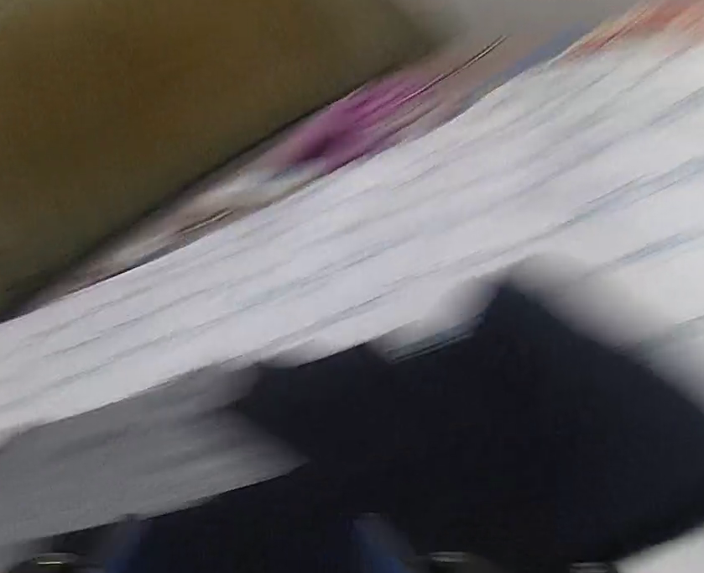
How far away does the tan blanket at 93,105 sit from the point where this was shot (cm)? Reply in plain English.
I'd estimate 112.2cm.
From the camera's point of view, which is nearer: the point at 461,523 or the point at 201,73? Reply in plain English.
That's the point at 461,523.
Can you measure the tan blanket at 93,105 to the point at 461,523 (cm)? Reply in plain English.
About 117.3cm apart.
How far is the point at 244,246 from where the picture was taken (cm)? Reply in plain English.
Looks like 54.7cm.
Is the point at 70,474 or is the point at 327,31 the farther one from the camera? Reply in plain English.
My answer is the point at 327,31.
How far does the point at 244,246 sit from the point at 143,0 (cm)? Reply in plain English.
They're about 94.3cm apart.
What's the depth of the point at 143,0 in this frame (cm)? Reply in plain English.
I'd say 120.2cm.
